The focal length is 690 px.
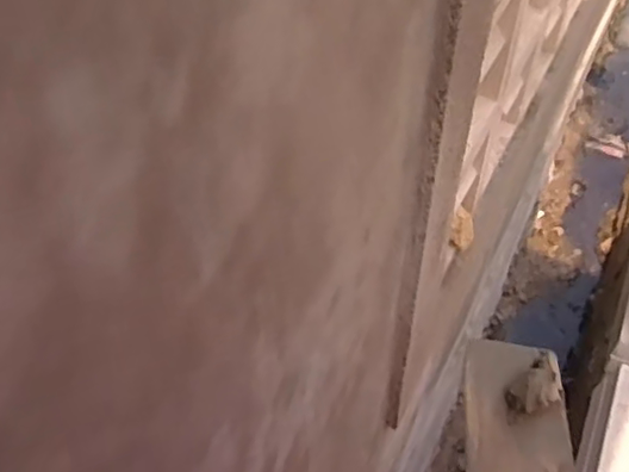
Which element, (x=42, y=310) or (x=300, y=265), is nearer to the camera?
(x=42, y=310)

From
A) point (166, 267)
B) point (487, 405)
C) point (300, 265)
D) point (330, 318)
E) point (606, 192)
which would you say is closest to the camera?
point (166, 267)

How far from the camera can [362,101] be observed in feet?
1.100

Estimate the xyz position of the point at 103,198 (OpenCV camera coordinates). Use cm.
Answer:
(-5.3, -0.9, 17.7)

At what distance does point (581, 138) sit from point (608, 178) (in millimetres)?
188

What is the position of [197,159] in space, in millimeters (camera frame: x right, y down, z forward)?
(-35, -23, 212)

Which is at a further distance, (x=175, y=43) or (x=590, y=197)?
(x=590, y=197)

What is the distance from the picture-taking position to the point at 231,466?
0.350 metres

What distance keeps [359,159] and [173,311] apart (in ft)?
0.536

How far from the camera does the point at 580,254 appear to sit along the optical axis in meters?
2.132

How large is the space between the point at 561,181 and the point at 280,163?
2.234 m

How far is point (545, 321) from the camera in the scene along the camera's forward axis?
2038mm

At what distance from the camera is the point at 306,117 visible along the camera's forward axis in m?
0.281

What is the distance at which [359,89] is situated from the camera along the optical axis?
12.76 inches

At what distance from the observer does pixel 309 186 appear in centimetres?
31.2

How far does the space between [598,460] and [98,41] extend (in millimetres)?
1411

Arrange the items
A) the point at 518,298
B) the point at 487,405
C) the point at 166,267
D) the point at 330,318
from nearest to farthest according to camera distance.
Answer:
the point at 166,267, the point at 330,318, the point at 487,405, the point at 518,298

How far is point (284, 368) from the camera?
369 mm

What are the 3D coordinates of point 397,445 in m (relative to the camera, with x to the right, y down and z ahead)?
(0.129, 0.325, 1.071)

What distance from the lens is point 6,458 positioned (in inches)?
6.97

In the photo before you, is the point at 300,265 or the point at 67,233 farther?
the point at 300,265

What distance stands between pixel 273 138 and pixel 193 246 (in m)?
0.054

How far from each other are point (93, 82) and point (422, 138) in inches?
13.52
